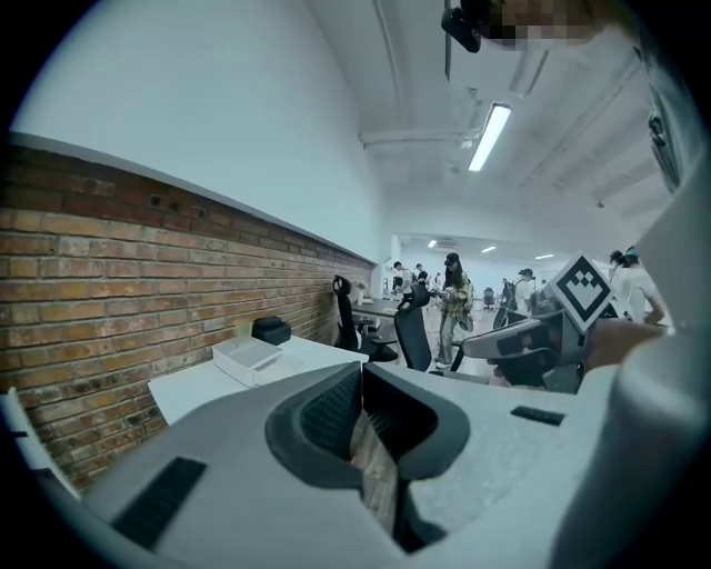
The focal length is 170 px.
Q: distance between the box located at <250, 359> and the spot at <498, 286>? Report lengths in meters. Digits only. 5.79
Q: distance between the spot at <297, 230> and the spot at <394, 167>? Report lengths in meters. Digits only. 2.39
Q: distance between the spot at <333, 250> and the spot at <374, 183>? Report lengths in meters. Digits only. 1.52
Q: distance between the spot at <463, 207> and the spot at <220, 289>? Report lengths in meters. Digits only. 3.60
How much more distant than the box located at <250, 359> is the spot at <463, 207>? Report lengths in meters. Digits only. 2.15
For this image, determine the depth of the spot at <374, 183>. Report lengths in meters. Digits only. 2.40
